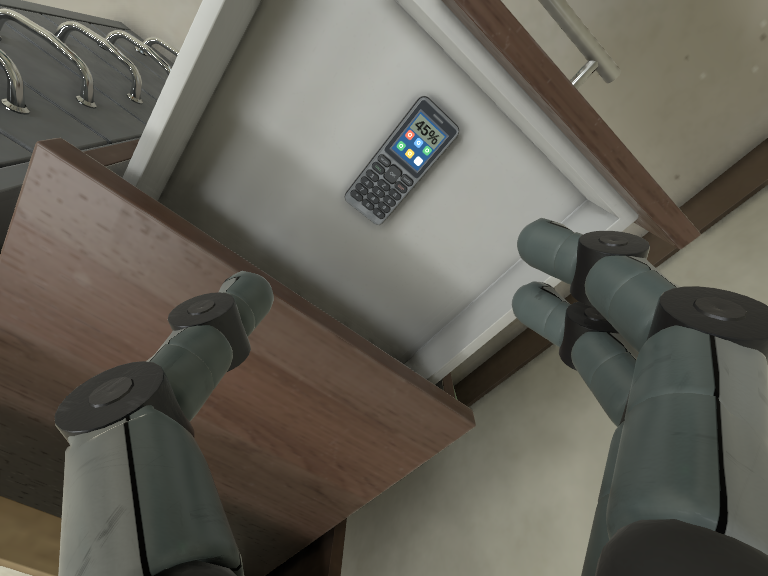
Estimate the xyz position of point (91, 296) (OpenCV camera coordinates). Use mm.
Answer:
(-241, 7, 302)

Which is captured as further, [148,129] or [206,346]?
[148,129]

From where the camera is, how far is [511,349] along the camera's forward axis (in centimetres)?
102.9

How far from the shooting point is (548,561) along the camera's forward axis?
64.9 cm

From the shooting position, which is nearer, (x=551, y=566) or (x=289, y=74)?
(x=289, y=74)

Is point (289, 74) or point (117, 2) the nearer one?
point (289, 74)

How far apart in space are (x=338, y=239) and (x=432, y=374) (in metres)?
0.179

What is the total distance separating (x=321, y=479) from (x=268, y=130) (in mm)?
371

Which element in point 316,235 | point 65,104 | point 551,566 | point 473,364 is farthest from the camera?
point 473,364

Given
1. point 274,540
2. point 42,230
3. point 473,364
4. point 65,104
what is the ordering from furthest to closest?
1. point 473,364
2. point 274,540
3. point 65,104
4. point 42,230

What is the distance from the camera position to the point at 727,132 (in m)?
0.774

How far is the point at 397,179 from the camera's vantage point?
1.133 feet

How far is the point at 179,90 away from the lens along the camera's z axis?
272 millimetres

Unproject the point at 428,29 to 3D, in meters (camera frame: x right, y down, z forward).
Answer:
(0.034, -0.200, 0.284)

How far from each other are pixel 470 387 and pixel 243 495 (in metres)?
0.768

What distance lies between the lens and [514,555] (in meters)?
0.703

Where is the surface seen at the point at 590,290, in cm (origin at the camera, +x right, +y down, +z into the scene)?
(5.2, 0.1, 9.2)

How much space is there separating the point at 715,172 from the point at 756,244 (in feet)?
0.739

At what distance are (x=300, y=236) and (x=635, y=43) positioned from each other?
2.528ft

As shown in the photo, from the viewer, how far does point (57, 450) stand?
40.1 centimetres

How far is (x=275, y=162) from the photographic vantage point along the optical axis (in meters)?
0.352

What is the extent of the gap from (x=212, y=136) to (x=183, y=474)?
1.158 ft

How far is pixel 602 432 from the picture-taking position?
2.313ft
